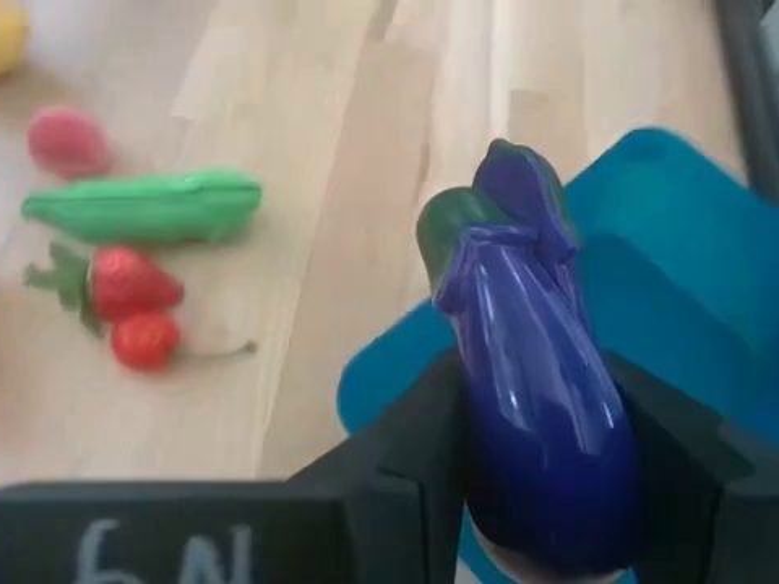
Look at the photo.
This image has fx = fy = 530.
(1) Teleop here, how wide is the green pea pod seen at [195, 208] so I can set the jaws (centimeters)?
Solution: 2.9 centimeters, roughly.
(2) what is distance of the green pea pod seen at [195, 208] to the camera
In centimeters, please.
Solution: Close to 23.7 centimeters.
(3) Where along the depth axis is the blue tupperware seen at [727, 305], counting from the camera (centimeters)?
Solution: The blue tupperware seen at [727, 305] sits about 26.5 centimeters away.
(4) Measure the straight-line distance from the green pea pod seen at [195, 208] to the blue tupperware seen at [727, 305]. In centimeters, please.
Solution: Looks like 25.9 centimeters.
